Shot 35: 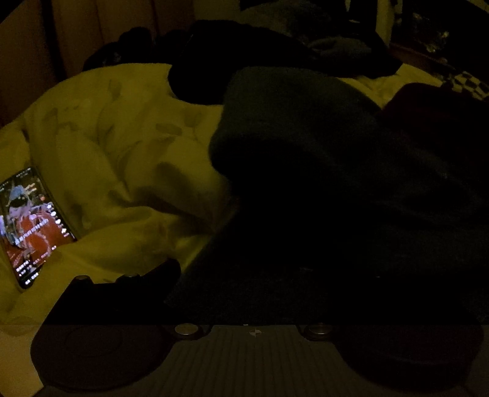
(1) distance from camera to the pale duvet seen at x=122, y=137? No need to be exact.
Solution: 19 cm.
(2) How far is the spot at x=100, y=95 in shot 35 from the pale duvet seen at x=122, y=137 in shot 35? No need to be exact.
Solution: 9 cm.
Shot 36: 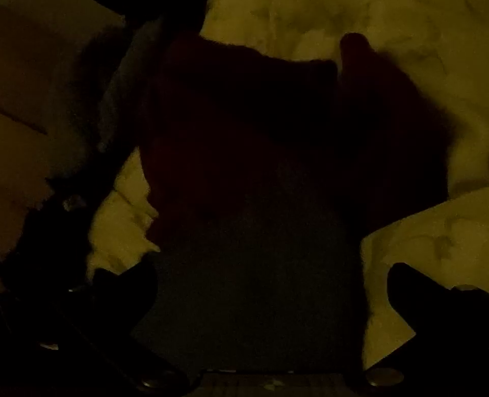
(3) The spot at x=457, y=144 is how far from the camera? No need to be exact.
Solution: 17 cm.
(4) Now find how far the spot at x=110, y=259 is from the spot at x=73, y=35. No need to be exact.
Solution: 287 cm.
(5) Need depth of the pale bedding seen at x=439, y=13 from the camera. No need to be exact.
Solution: 20 cm.
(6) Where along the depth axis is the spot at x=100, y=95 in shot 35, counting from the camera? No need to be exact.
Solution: 21 cm.
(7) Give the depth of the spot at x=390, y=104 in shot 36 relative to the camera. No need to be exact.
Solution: 18 cm.
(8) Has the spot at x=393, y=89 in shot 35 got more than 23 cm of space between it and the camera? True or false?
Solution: True.
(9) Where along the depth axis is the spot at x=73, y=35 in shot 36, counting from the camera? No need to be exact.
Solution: 272 cm.
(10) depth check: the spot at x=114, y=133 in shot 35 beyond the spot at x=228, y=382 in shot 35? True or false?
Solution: True.
